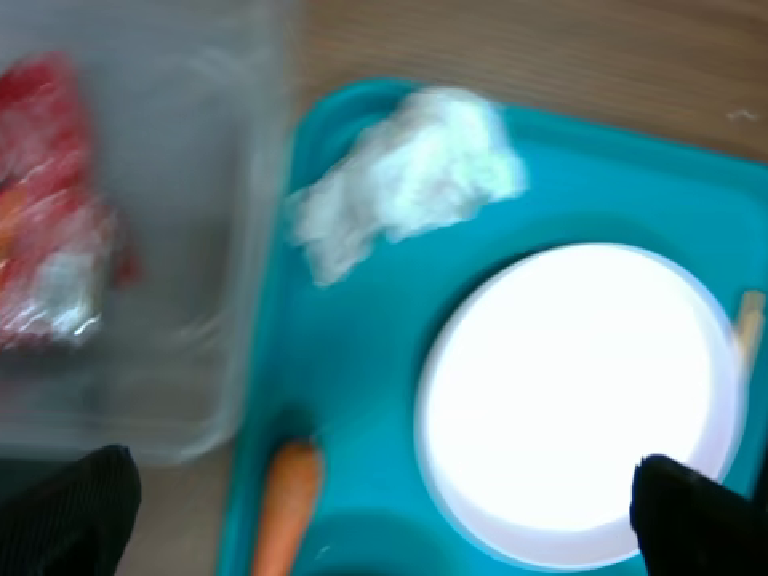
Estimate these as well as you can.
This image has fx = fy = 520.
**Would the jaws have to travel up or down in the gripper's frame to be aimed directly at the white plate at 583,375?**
down

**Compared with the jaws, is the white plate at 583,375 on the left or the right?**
right

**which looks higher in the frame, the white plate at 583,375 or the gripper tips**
the white plate at 583,375

